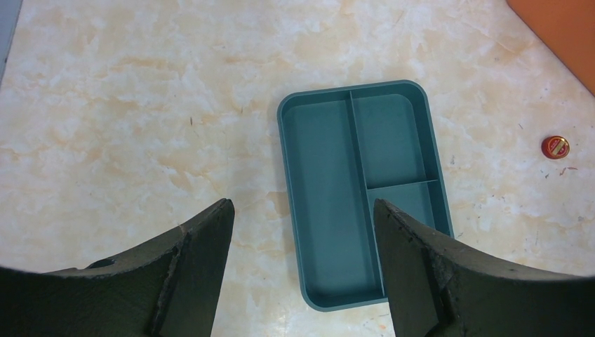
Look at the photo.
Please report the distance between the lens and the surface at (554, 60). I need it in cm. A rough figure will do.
35cm

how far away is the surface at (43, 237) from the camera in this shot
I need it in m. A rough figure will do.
0.31m

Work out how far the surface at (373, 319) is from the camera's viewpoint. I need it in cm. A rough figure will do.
31cm

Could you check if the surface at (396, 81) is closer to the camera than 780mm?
yes

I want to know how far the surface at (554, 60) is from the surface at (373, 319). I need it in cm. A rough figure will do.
36cm

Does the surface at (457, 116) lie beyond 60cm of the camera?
no

